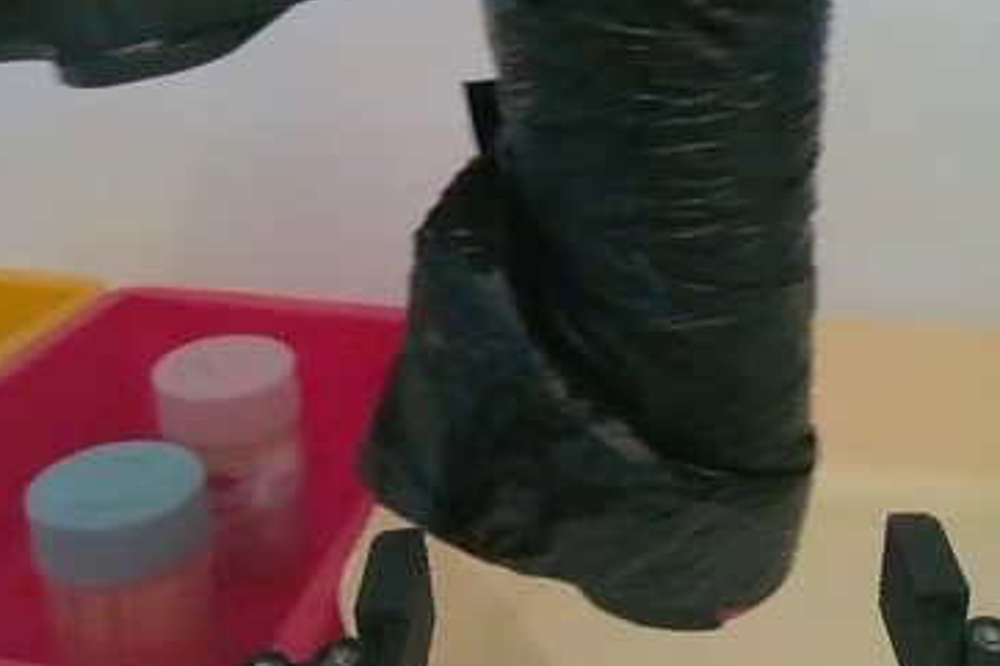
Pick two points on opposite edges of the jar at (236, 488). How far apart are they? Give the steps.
Actual size ≈ 9.1 cm
Opposite edges: (220, 339), (247, 581)
Size in pixels = √((247 − 220)² + (581 − 339)²) = 244 px
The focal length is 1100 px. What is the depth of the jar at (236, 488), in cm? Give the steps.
Depth = focal length × actual size ÷ size in pixels = 1100 × 9.1 ÷ 244 = 41.0 cm
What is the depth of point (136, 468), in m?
0.330
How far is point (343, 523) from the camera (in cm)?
44.6
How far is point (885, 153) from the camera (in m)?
0.512
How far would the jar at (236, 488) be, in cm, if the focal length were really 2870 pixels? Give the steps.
Depth = focal length × actual size ÷ size in pixels = 2870 × 9.1 ÷ 244 = 107.0 cm
